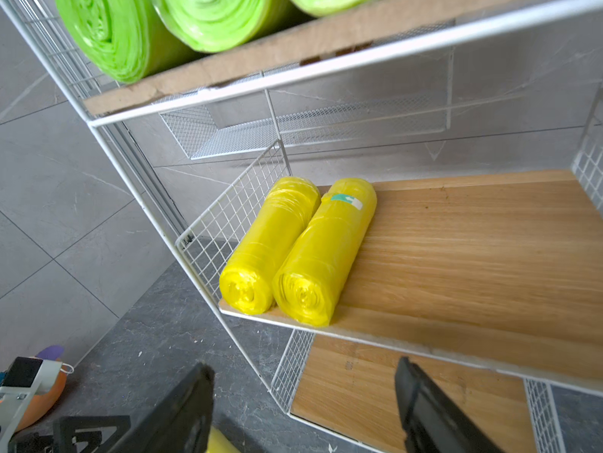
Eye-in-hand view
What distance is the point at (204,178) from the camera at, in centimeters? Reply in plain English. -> It's 68.7 centimeters away.
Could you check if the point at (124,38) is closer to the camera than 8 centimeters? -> No.
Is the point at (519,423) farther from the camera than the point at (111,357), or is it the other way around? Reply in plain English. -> The point at (111,357) is the farther one.
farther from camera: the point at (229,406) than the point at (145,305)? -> No.
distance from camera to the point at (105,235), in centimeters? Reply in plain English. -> The depth is 69.5 centimeters.
